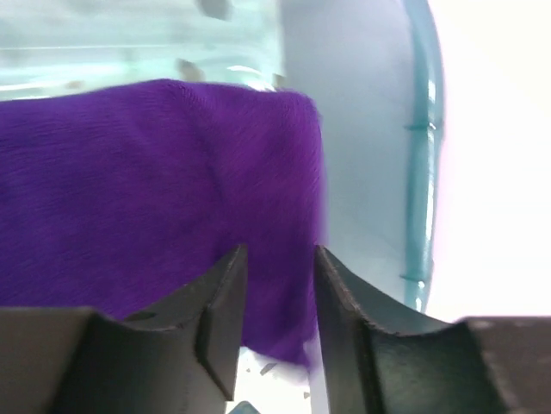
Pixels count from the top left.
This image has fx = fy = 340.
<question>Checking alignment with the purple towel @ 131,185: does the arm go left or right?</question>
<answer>left</answer>
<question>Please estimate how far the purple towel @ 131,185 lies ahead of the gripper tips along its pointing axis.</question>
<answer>about 15 millimeters</answer>
